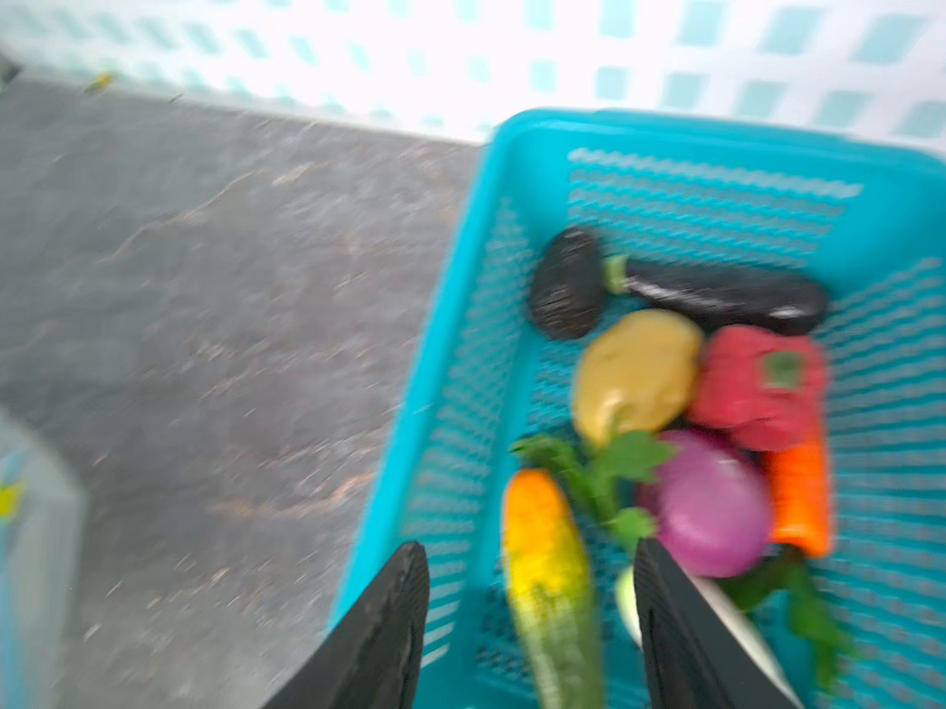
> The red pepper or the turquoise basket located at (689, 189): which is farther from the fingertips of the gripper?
the turquoise basket
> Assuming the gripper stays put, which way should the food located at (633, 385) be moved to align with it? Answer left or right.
left
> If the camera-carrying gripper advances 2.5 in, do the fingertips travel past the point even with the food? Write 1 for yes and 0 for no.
0
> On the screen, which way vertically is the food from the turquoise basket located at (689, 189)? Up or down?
down
